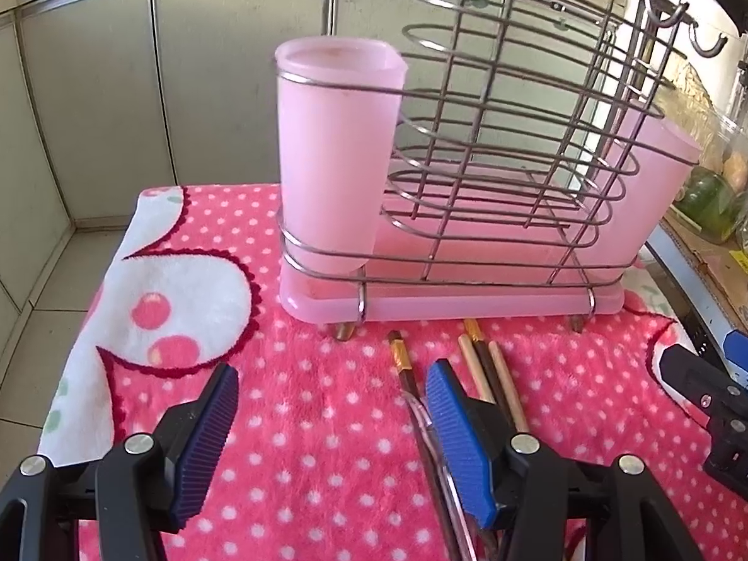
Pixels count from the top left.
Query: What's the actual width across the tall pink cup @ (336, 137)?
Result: 2.1 inches wide.
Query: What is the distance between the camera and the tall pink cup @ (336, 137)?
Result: 6.5 inches or so.
